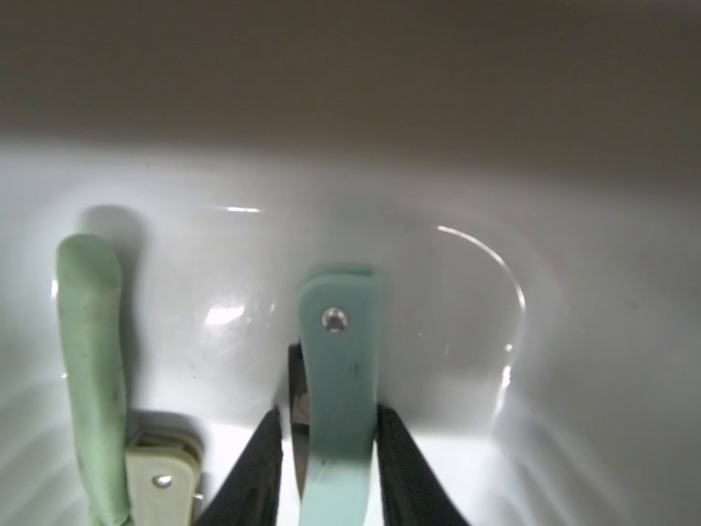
How far does the camera sit from the teal fruit knife @ (338, 364) (meters)? Digits only.
=> 0.079
So how far away from us is the surface at (229, 341) in this picture (meters)? Digits only.
=> 0.083
Give an estimate of the distance between the teal fruit knife @ (338, 364) and the surface at (113, 234). Use meters. Digits only.
=> 0.065
The surface at (40, 264) to the surface at (314, 159), how far (meters)? Digits only.
=> 0.076
The surface at (178, 487) from the surface at (482, 478), distance (meters)? Digits only.
=> 0.100
Say the depth of the surface at (97, 417). Use meters. Digits only.
=> 0.079
What's the range from the camera to the surface at (113, 234) (meters)? Digits only.
=> 0.071
